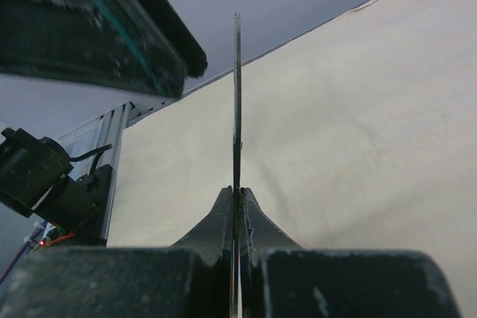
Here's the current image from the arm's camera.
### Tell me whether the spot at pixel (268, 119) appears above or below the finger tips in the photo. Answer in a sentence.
The spot at pixel (268, 119) appears above the finger tips in the photo.

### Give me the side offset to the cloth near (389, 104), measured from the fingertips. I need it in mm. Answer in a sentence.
The arm's lateral step to align the jaws with the cloth is 175 mm right.

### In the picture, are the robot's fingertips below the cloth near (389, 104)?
Yes.

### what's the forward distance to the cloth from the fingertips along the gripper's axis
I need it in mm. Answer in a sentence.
Looking down the gripper's axis, the fingertips are behind the cloth by 186 mm.

